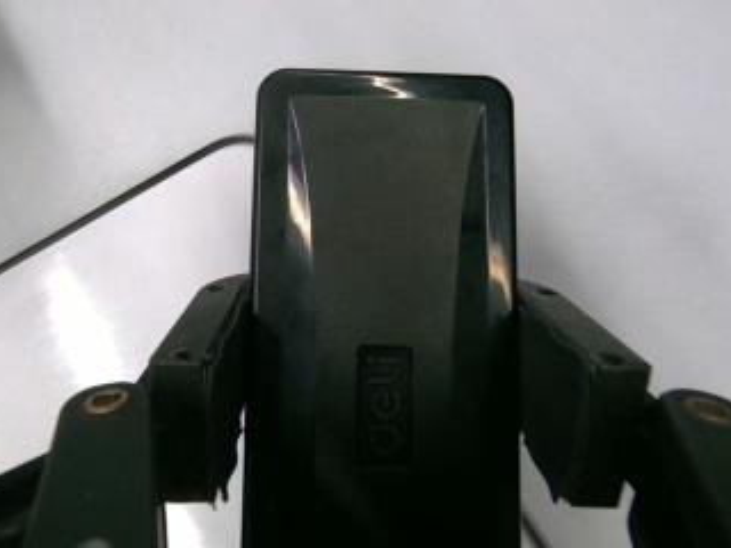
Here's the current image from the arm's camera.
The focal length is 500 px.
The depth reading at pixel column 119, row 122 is 17.6 cm.
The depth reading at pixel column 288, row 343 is 7.8 cm.
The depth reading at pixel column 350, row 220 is 8.1 cm.
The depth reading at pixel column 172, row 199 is 16.5 cm.
